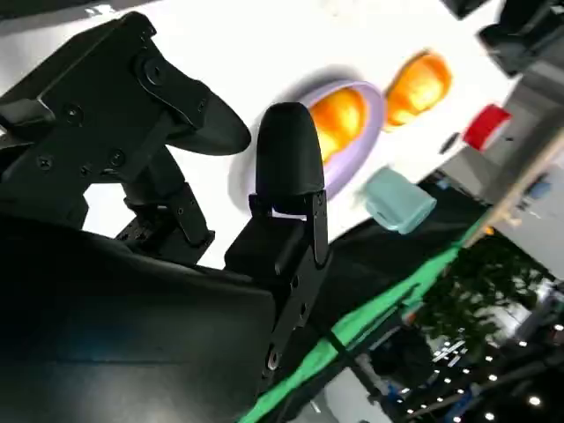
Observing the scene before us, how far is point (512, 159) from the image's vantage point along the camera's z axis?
6.536 feet

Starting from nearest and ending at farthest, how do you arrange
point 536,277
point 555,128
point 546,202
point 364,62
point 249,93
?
1. point 249,93
2. point 364,62
3. point 555,128
4. point 546,202
5. point 536,277

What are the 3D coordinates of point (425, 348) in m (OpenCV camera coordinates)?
(1.369, 1.281, 3.282)

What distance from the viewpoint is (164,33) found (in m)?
0.206

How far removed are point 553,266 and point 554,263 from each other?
40 mm

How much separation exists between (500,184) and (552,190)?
0.272m

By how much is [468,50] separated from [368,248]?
0.672m

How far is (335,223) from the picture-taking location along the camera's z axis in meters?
0.614

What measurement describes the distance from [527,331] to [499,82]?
486.0 cm

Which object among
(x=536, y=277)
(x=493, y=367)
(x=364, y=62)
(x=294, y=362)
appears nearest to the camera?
(x=364, y=62)

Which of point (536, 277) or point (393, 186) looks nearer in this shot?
point (393, 186)

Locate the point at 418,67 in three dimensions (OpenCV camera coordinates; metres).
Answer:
(0.157, -0.170, 0.395)

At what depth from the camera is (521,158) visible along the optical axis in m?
1.949

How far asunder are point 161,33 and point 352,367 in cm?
85.4

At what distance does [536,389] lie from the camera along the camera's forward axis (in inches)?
172.04

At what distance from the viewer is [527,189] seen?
6.818ft

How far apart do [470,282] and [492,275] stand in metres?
0.238

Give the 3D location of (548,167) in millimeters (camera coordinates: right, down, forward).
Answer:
(1520, -269, 1948)

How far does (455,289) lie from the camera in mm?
3988

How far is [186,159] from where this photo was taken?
0.289 m

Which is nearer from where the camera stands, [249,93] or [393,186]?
[249,93]

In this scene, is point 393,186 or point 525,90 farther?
point 525,90

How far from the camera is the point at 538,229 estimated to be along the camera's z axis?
2.257 metres
